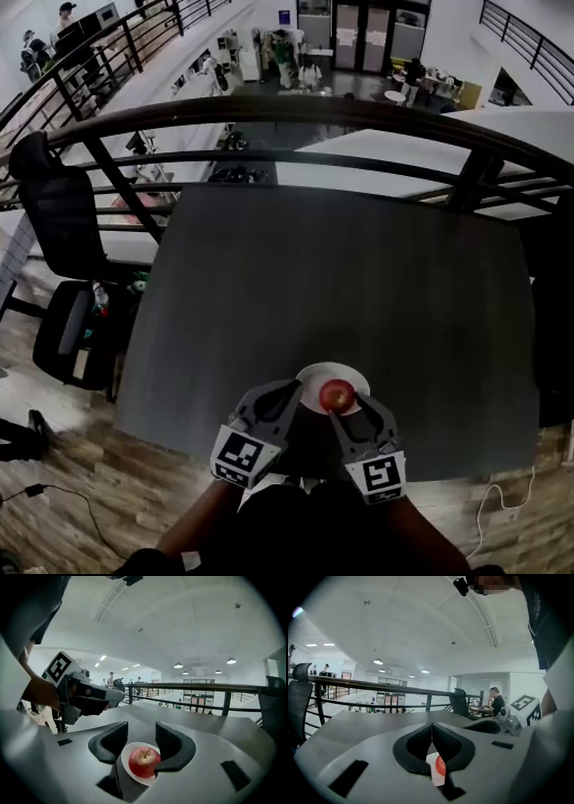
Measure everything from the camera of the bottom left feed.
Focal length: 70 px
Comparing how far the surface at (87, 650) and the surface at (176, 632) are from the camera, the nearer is the surface at (87, 650).
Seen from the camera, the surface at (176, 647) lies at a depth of 3.5 m.
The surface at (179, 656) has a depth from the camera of 4.3 m.
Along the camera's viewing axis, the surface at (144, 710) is 0.6 m out.
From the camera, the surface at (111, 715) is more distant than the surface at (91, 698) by 0.4 m.
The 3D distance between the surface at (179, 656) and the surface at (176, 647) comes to 1.0 m.
